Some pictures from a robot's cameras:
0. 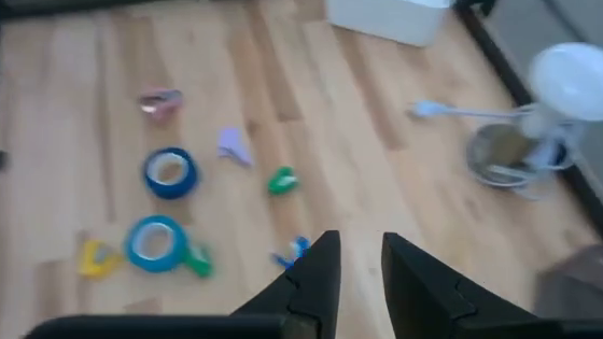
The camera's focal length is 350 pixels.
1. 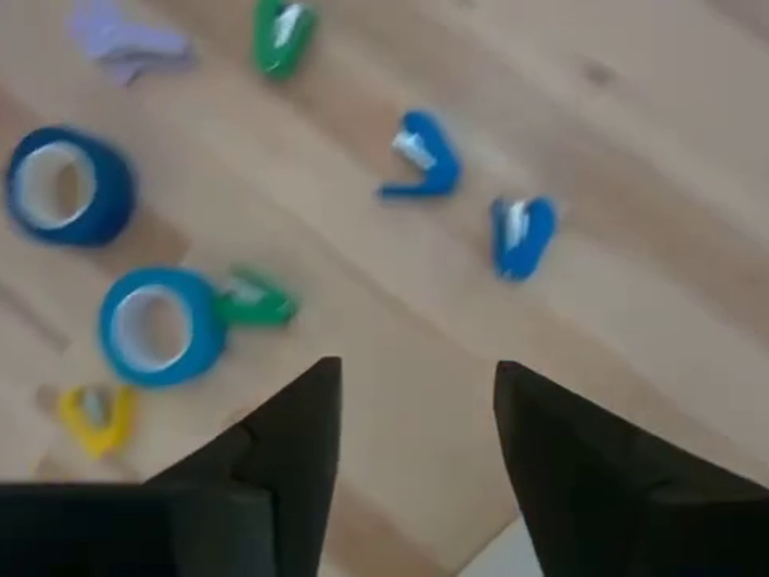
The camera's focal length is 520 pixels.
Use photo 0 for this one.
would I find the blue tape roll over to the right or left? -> Left.
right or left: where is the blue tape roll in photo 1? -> Left.
